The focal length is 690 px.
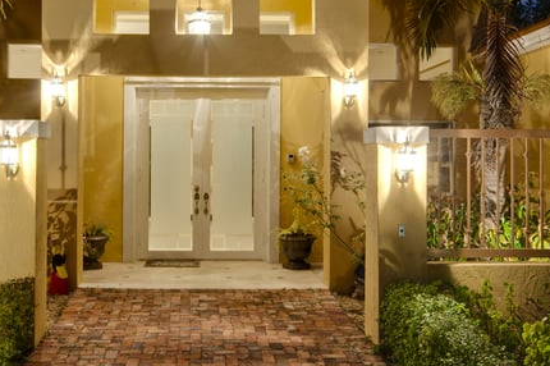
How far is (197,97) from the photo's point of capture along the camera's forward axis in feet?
37.2

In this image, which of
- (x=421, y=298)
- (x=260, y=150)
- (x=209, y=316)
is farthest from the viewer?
(x=260, y=150)

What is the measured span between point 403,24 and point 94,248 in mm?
6419

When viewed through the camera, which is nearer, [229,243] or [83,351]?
[83,351]

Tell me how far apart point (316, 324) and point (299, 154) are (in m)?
3.12

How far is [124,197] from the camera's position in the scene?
11201 millimetres

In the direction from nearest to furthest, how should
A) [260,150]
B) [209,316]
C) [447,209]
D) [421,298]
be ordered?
[421,298] < [209,316] < [447,209] < [260,150]

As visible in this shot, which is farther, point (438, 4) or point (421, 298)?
point (438, 4)

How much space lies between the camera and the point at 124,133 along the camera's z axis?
11211 mm

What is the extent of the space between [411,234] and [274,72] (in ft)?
10.6

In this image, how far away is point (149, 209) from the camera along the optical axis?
11.3 m

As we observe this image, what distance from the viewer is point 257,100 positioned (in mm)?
11422

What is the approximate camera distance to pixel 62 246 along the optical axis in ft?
30.2

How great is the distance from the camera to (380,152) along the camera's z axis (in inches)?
279

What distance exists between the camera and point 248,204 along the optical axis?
1154 cm

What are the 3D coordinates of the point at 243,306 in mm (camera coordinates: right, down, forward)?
(-395, 1524, 8569)

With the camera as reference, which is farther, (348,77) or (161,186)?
(161,186)

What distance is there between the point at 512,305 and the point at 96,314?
15.0 ft

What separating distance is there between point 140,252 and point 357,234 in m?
3.74

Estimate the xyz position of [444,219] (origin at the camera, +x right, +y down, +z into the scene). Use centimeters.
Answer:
(207, 44, 870)

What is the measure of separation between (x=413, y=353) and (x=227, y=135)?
620 centimetres

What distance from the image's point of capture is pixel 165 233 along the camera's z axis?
11.4 m

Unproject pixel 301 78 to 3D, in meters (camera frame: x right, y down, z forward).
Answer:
(0.44, -1.76, 11.57)
